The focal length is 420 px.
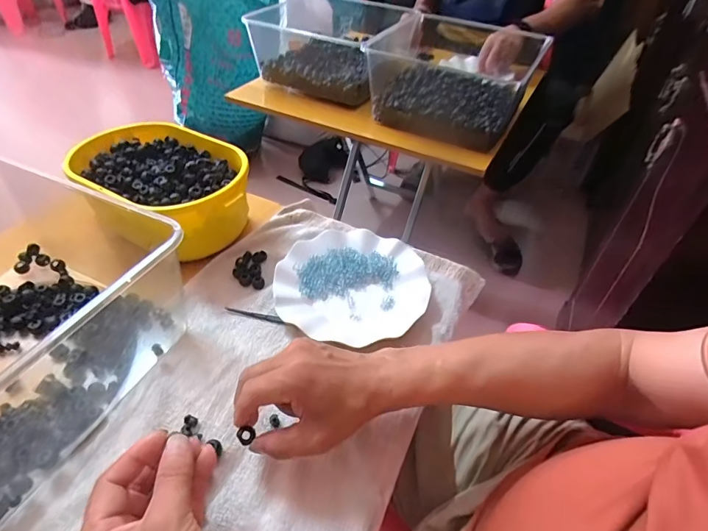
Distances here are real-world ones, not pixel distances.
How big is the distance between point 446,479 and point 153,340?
36.2 centimetres

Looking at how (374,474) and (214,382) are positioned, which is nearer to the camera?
(374,474)

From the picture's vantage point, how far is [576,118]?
4.869 ft

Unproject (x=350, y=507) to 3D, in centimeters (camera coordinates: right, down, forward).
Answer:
(-0.3, 20.2, 35.0)

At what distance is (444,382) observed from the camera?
36.9cm

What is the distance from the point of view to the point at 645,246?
2.173 feet

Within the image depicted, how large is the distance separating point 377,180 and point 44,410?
131.4 cm

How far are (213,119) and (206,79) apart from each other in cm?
14.9

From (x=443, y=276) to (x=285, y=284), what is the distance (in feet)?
0.674

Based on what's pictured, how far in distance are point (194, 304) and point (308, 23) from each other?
1.325m

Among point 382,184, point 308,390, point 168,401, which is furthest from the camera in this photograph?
point 382,184

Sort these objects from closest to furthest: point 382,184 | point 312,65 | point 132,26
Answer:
point 312,65
point 382,184
point 132,26

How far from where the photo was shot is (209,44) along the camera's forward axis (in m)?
1.325

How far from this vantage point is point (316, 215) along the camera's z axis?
624mm

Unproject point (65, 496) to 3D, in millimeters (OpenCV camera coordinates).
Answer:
(-241, 193, 350)

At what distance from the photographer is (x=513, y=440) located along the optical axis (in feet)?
1.442

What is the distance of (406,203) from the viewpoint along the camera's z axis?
1.600 metres

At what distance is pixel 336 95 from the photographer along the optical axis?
0.898 m

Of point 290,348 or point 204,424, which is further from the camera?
point 204,424

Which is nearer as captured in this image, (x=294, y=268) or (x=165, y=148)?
(x=294, y=268)

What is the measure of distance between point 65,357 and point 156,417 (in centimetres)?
12.6

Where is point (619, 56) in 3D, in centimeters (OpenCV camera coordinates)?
(86.2, -67.8, 136.2)

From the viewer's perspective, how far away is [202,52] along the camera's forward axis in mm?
1338
